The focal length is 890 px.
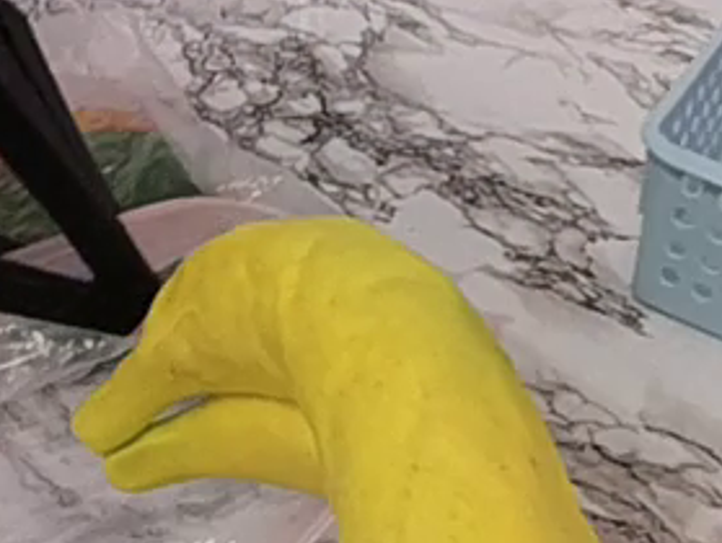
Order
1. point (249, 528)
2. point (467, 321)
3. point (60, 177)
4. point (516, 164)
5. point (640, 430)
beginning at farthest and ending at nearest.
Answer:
point (516, 164)
point (640, 430)
point (249, 528)
point (60, 177)
point (467, 321)

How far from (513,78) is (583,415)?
0.230 m

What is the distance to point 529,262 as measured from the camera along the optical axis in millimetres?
370

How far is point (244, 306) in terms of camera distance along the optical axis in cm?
15.0

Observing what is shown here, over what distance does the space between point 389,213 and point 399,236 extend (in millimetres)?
16

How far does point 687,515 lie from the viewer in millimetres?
277

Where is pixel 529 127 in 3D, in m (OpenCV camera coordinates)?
(0.084, -0.073, 0.442)

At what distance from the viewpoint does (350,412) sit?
11.2 cm

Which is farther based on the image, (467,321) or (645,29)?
(645,29)

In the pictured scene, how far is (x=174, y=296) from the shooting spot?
16.7cm

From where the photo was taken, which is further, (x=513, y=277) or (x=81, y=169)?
(x=513, y=277)

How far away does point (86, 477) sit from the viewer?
300 mm

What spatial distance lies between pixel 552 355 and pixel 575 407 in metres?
0.025

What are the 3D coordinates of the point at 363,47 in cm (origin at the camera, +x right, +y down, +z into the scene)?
(0.0, -12.9, 50.6)

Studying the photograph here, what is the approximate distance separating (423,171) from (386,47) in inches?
4.77

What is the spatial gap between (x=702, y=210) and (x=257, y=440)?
194 mm

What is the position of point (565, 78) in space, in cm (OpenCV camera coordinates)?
(11.1, -10.7, 47.7)

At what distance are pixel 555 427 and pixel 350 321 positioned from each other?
0.669 ft

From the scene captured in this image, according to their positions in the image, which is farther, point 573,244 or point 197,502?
point 573,244

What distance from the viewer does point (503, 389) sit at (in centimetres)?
10.9

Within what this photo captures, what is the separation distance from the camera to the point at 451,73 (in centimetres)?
48.2

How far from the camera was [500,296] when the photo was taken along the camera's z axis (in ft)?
1.169

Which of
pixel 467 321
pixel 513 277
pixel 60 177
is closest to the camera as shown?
pixel 467 321
